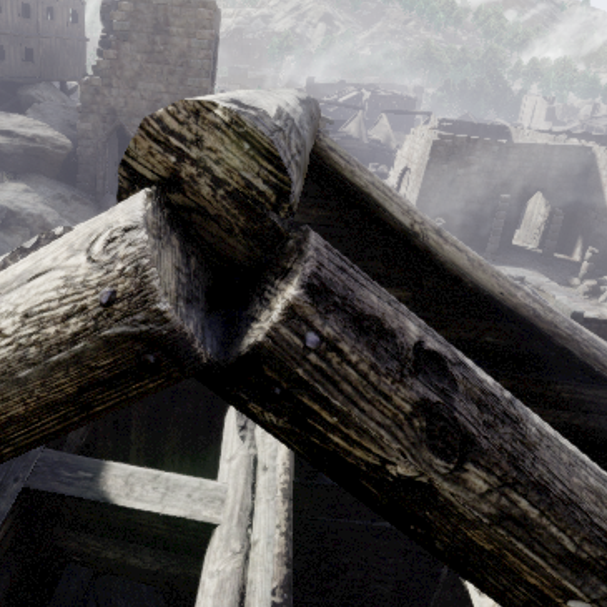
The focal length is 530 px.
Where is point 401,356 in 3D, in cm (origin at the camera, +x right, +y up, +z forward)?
(20, -11, 120)

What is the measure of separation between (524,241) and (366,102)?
33256 mm

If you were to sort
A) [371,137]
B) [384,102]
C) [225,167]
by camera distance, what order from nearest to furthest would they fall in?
1. [225,167]
2. [371,137]
3. [384,102]

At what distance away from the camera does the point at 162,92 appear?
22709 millimetres

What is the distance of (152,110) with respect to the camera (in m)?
23.0

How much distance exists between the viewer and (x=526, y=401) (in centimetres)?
684

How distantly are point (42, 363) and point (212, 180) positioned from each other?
55 centimetres

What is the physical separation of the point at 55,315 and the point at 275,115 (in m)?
0.86

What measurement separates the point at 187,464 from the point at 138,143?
698 centimetres

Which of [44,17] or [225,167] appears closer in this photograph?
[225,167]

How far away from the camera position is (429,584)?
8.85 metres

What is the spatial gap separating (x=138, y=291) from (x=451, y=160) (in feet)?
116

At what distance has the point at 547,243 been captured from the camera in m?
34.3

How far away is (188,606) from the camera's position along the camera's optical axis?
358 inches

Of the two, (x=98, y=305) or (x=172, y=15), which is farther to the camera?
(x=172, y=15)

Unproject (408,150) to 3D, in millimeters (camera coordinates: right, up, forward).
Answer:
(7116, 10689, 37101)

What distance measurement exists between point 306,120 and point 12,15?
120ft

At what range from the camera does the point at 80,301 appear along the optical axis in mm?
1048

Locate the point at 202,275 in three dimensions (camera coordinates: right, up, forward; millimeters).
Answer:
(-240, 68, 1232)

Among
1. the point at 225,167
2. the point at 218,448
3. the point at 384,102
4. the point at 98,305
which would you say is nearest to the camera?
the point at 98,305

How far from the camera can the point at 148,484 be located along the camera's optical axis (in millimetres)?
4299

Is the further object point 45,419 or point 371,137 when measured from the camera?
point 371,137

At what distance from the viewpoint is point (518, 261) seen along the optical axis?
34.6 metres
